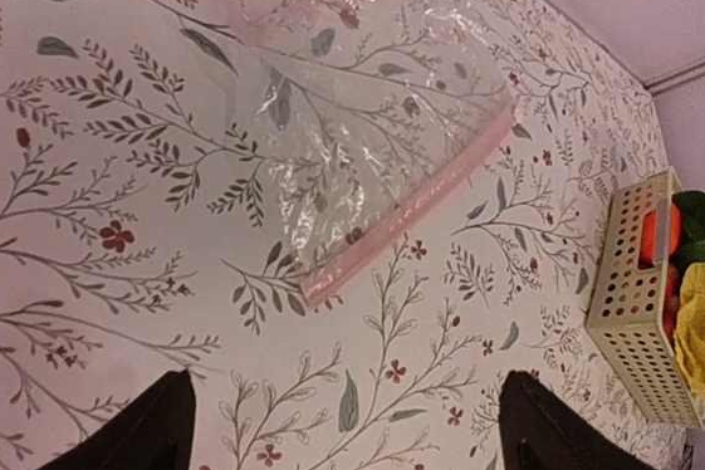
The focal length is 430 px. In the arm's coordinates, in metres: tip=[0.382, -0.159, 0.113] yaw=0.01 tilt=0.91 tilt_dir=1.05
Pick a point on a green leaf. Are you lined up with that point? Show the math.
Green leaf: pixel (351, 409)
Going straight down, the gripper lands at: (217, 352)
Error right in the image ≈ 0.074 m
Error up in the image ≈ -0.033 m
Image right, in the arm's axes = (cos(yaw), sin(yaw)) = (cos(0.01), sin(0.01)) = (1.000, 0.010)
Image up, in the arm's axes = (-sin(yaw), cos(yaw)) = (-0.010, 1.000)
Move = error right × image right + error up × image up = 0.074 × (1.000, 0.010) + (-0.033) × (-0.010, 1.000) = (0.074, -0.032) m
Target = tip + move = (0.382, -0.159) + (0.074, -0.032) = (0.456, -0.191) m
Length of the move = √(0.074² + (-0.032)²) = 0.081 m
Lined up (within 0.02 m)? 0.081 ≥ 0.02, so no
